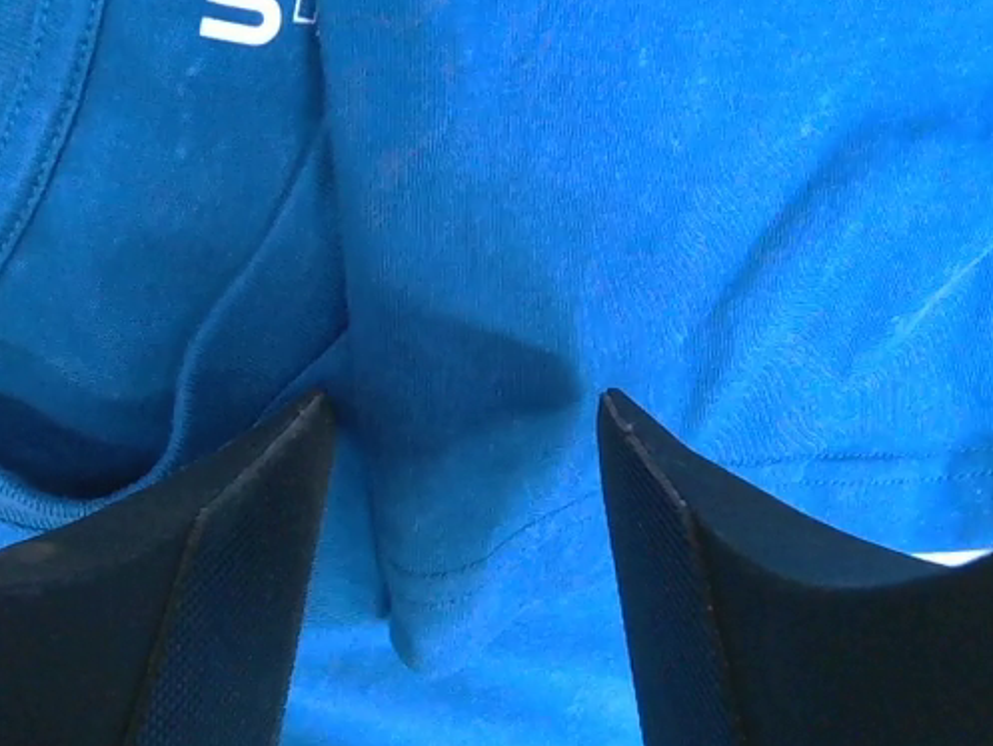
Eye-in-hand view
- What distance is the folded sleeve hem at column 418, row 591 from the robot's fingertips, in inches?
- Approx. 1.5 inches
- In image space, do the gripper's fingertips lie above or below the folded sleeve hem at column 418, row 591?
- Above
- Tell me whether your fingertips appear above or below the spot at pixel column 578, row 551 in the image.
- Above
